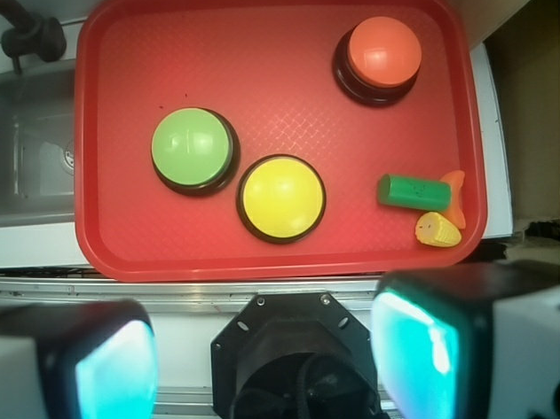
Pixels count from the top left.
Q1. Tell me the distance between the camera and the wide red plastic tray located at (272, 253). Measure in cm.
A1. 29

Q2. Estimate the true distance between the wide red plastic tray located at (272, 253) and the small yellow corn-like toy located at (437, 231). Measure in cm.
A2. 16

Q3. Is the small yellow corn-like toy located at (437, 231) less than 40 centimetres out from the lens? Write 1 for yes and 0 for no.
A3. 1

